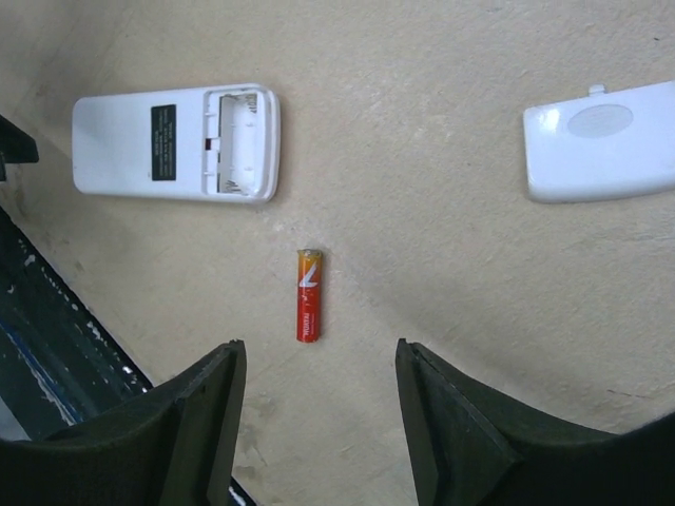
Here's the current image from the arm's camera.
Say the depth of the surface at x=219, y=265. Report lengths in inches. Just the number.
9.5
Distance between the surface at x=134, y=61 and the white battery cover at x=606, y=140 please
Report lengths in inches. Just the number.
9.4
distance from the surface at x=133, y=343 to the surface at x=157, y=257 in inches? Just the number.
2.3
